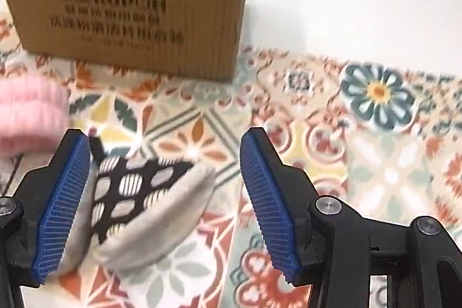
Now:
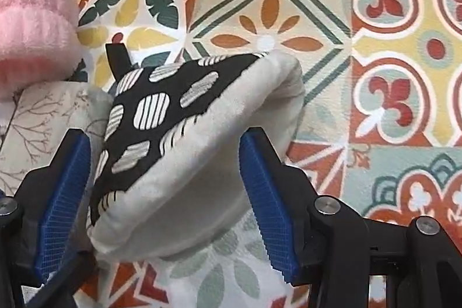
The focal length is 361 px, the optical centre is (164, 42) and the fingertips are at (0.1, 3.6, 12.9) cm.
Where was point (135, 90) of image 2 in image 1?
[116, 170]
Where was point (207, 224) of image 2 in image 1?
[154, 252]
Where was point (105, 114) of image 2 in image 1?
[94, 182]
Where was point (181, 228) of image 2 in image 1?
[143, 250]
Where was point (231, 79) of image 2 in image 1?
[181, 173]
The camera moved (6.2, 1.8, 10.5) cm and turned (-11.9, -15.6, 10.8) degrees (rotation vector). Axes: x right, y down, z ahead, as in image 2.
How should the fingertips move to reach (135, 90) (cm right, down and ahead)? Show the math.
Match in image 1: (116, 170)
Lens distortion: small
Corrected for the turn = (116, 170) rotated by (11.9, 15.6, -10.8) degrees = (232, 88)
Disparity in x = 232 - 135 = 97 px
Pixels from centre = 232 - 164 = 68 px
Depth = (focal length * move right - pixels from centre * move ahead) / disparity = (361 * 6.2 - 68 * 10.5) / 97 = (2238.2 - 714) / 97 = 1524.2 / 97 = 15.7 cm
Right of the camera = (x - centre x) * depth / focal length = (135 - 164) * 15.7 / 361 = -1.3 cm
Down from the camera = (y - centre y) * depth / focal length = (90 - 42) * 15.7 / 361 = 2.1 cm
Offset = (right, down, depth) - fingertips = (-1.3, 2.1, 15.7) - (0.1, 3.6, 12.9) = (-1.4, -1.5, 2.8) cm
Between the fingers? no
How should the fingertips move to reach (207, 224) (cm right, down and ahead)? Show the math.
Match in image 1: (154, 252)
Lens distortion: large, but it mostly cancels out here
Corrected for the turn = (154, 252) rotated by (11.9, 15.6, -10.8) degrees = (282, 157)
Disparity in x = 282 - 207 = 75 px
Pixels from centre = 282 - 164 = 118 px
Depth = (focal length * move right - pixels from centre * move ahead) / disparity = (361 * 6.2 - 118 * 10.5) / 75 = (2238.2 - 1239) / 75 = 999.2 / 75 = 13.3 cm
Right of the camera: about 1.8 cm
Down from the camera: about 7.4 cm
Offset = (right, down, depth) - fingertips = (1.8, 7.4, 13.3) - (0.1, 3.6, 12.9) = (1.7, 3.8, 0.4) cm
Between the fingers? no
